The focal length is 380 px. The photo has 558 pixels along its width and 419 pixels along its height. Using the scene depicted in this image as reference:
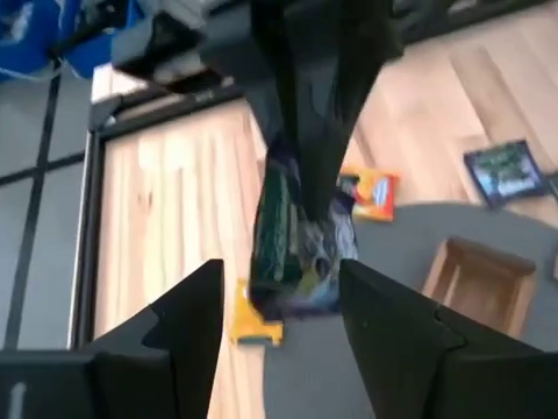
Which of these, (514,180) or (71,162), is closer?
(514,180)

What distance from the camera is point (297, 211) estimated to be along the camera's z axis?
0.141 metres

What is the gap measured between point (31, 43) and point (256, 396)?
247.3cm

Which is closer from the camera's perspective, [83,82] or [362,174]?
[362,174]

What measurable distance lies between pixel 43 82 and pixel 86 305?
89.09 inches

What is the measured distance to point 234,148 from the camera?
0.540m

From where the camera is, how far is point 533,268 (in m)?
0.330

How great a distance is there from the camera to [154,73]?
189mm

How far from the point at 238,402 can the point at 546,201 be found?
0.388m

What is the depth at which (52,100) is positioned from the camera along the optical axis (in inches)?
81.94

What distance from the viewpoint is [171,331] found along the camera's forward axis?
6.4 cm

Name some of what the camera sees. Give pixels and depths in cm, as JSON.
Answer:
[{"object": "held packet", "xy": [299, 238], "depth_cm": 13.7}]

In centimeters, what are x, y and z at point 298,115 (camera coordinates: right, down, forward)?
(0.7, -3.6, 14.4)

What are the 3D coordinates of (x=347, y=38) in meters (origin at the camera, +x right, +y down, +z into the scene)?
(0.025, -0.063, 0.142)

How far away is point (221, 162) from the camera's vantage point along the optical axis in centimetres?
53.5

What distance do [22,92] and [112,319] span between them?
7.740 ft

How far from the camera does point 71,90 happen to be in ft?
6.828

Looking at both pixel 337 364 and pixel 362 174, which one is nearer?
pixel 337 364
